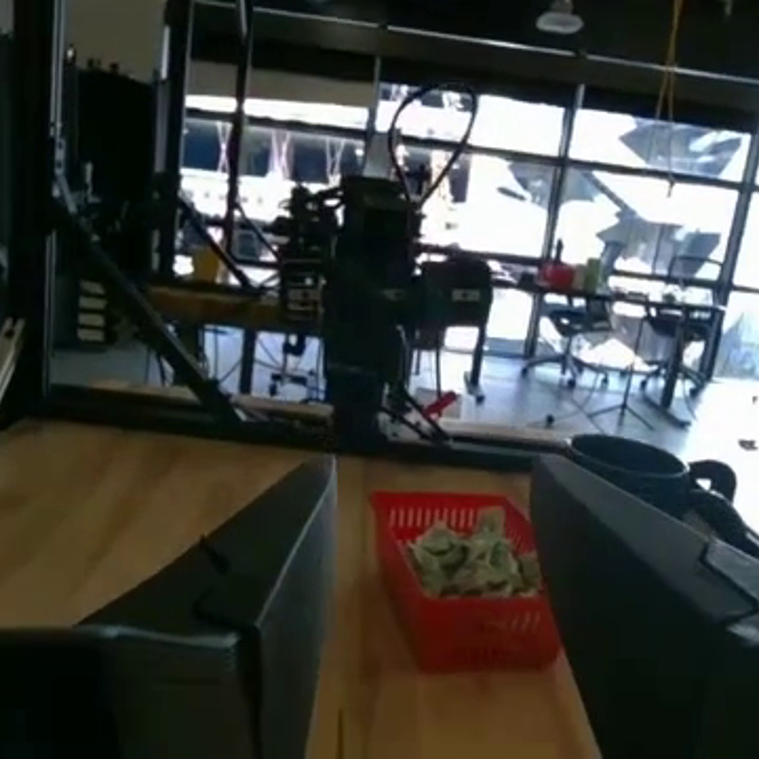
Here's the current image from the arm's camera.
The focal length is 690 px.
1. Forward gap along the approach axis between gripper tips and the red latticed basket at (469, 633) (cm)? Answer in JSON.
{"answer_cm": 22.5}
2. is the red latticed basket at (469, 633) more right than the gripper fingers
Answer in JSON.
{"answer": true}
